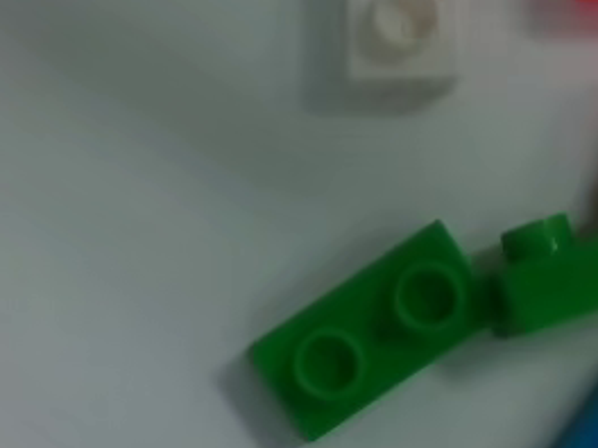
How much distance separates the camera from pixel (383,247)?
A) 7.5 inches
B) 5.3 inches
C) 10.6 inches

A

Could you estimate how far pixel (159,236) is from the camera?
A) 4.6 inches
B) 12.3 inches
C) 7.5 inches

C

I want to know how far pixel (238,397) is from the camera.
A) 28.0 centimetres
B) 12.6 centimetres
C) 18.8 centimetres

C

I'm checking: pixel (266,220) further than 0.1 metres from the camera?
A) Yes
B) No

A

